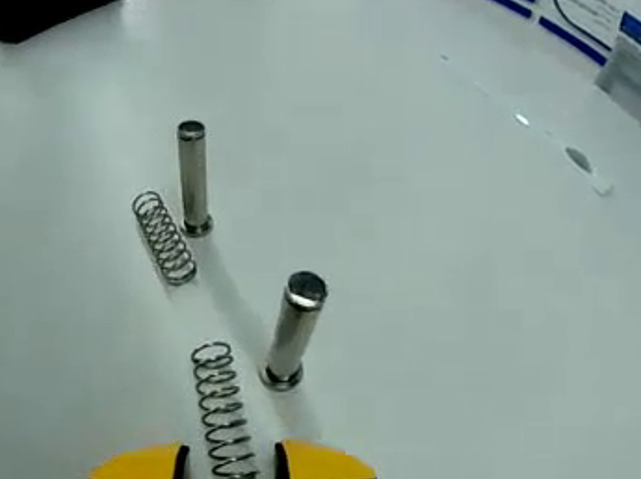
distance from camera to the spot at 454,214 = 9.2 in.
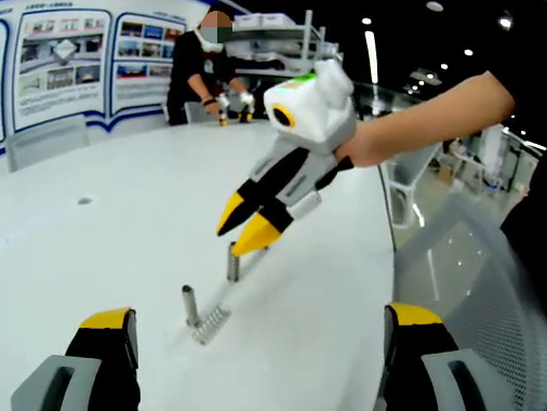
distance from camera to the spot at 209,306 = 9.4 in.
